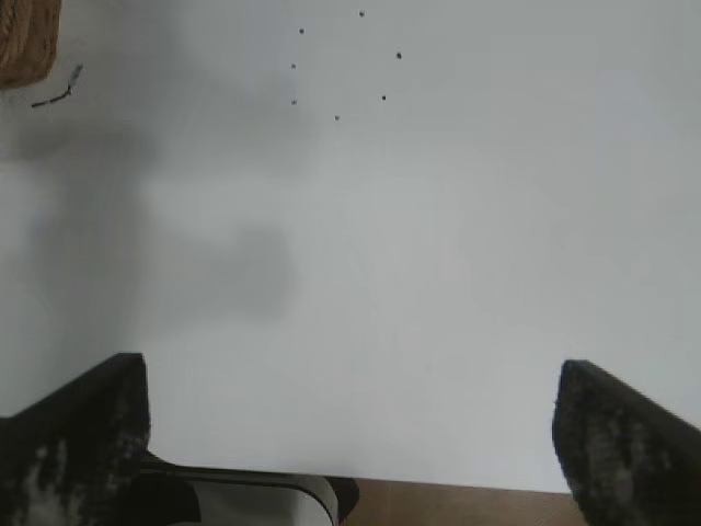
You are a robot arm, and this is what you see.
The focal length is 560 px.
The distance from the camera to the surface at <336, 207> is 40.1 centimetres.
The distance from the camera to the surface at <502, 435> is 37.2 centimetres.
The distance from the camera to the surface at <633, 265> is 38.7 centimetres.
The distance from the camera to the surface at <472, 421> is 37.4 centimetres.
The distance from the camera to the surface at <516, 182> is 39.9 centimetres.
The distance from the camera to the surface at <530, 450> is 37.0 centimetres.
